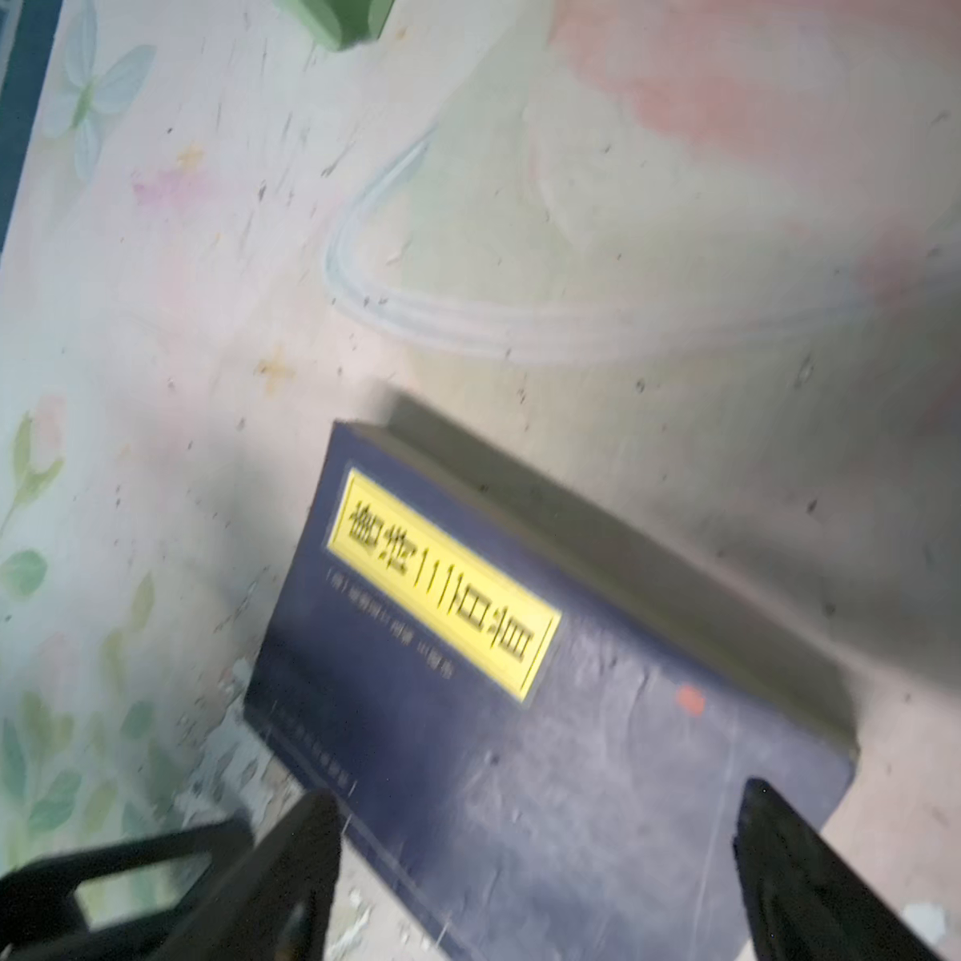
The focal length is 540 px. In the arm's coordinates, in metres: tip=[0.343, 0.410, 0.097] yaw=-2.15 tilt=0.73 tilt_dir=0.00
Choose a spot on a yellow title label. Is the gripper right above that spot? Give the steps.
Yellow title label: pixel (480, 612)
Going straight down, the gripper lands at: (616, 725)
Gap right in the picture: about -0.041 m
Gap up in the picture: about 0.027 m
Picture right, in the arm's axes = (cos(yaw), sin(yaw)) = (cos(-2.15), sin(-2.15)) = (-0.547, -0.837)
Picture up, in the arm's axes = (-sin(yaw), cos(yaw)) = (0.837, -0.547)
Move = gap right * picture right + gap up * picture up = -0.041 * (-0.547, -0.837) + 0.027 * (0.837, -0.547) = (0.045, 0.020) m
Goal = tip + move = (0.343, 0.410) + (0.045, 0.020) = (0.388, 0.430) m
Distance to move = sqrt(0.045^2 + 0.020^2) = 0.049 m
Lined up (within 0.02 m)? 0.049 >= 0.02, so no
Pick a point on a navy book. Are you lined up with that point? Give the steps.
Navy book: pixel (534, 755)
Going straight down, the gripper lands at: (616, 725)
Gap right in the picture: about -0.024 m
Gap up in the picture: about -0.010 m
Picture right, in the arm's axes = (cos(yaw), sin(yaw)) = (cos(-2.15), sin(-2.15)) = (-0.547, -0.837)
Picture up, in the arm's axes = (-sin(yaw), cos(yaw)) = (0.837, -0.547)
Move = gap right * picture right + gap up * picture up = -0.024 * (-0.547, -0.837) + (-0.010) * (0.837, -0.547) = (0.005, 0.026) m
Goal = tip + move = (0.343, 0.410) + (0.005, 0.026) = (0.348, 0.436) m
Distance to move = sqrt(0.005^2 + 0.026^2) = 0.026 m
Lined up (within 0.02 m)? 0.026 >= 0.02, so no
